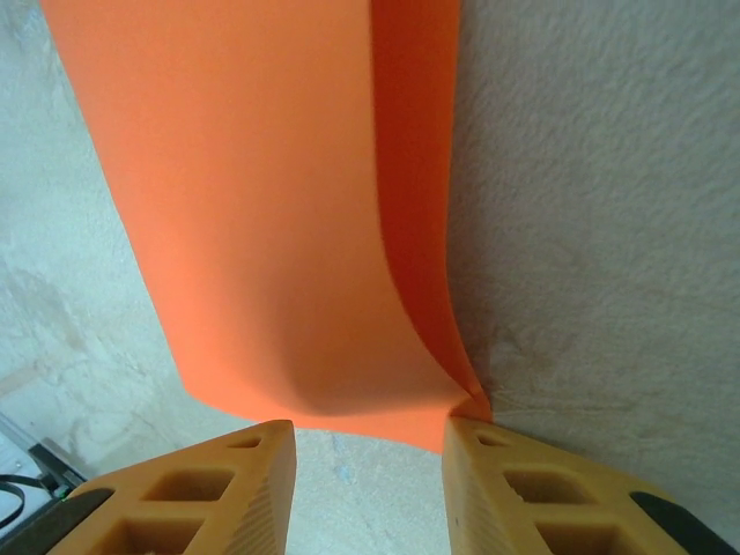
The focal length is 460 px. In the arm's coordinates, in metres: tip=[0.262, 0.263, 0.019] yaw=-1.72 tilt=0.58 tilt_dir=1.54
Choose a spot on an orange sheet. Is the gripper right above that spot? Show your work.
Orange sheet: at (271, 135)
Spot straight below the gripper: (392, 412)
Error right in the image ≈ -0.024 m
Error up in the image ≈ 0.057 m
Image right, in the arm's axes = (cos(yaw), sin(yaw)) = (cos(-1.72), sin(-1.72)) = (-0.149, -0.989)
Image up, in the arm's axes = (-sin(yaw), cos(yaw)) = (0.989, -0.149)
Move = error right * image right + error up * image up = -0.024 * (-0.149, -0.989) + 0.057 * (0.989, -0.149) = (0.060, 0.015) m
Goal = tip + move = (0.262, 0.263) + (0.060, 0.015) = (0.322, 0.278) m
Distance to move = sqrt(0.060^2 + 0.015^2) = 0.062 m
Lined up (within 0.02 m)? 0.062 >= 0.02, so no
